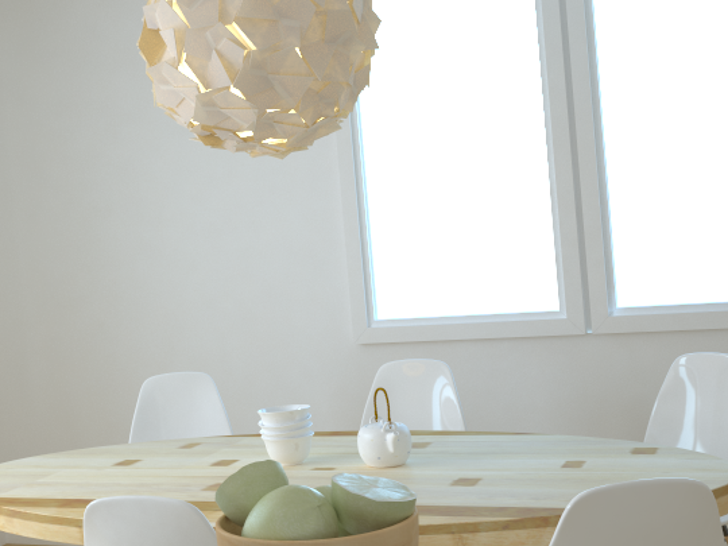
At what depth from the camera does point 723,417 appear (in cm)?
373

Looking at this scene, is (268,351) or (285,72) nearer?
(285,72)

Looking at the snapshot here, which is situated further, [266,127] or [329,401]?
[329,401]

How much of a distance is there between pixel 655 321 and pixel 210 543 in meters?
2.69

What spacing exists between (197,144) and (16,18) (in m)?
1.12

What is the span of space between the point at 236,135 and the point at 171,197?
2.23 m

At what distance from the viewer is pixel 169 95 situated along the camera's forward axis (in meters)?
3.04

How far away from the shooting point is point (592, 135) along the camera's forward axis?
15.0ft

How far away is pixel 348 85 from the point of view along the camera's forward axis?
3.09 meters

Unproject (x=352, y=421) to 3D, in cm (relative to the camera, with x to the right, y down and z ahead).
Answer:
(-5, 62, 500)

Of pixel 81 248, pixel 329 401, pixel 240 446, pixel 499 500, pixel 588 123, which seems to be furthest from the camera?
pixel 81 248

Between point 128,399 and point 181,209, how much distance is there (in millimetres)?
907

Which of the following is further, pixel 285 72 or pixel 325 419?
pixel 325 419

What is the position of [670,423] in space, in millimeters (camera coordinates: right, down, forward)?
(949, 470, 3847)

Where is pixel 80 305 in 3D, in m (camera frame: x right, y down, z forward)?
(-1.31, 0.15, 5.40)

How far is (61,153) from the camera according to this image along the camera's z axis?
5.38 meters

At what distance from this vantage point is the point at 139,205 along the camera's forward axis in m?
5.27

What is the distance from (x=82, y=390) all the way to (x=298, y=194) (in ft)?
4.61

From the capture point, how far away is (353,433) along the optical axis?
3.80 m

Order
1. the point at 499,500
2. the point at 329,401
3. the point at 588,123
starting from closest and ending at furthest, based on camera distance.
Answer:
the point at 499,500 < the point at 588,123 < the point at 329,401

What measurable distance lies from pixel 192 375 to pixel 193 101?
1.60 metres

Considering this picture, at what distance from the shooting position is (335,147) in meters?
4.95

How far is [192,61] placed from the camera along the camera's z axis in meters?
2.94
